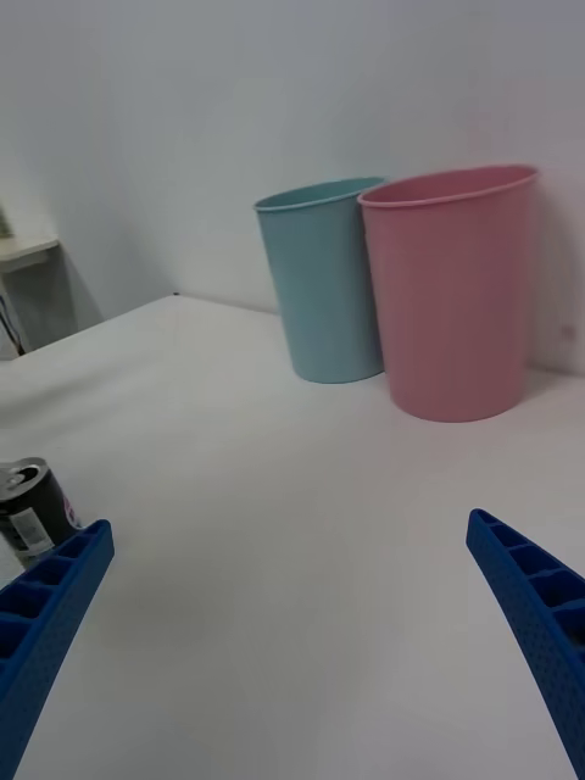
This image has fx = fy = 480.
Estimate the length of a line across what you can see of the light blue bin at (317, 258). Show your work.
Real size ≈ 26.4 cm
Edges: (319, 184), (319, 382)
Apparent size = 382 − 184 = 198 px
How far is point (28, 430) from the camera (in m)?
0.667
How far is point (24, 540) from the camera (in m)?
0.361
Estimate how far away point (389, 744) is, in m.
0.252
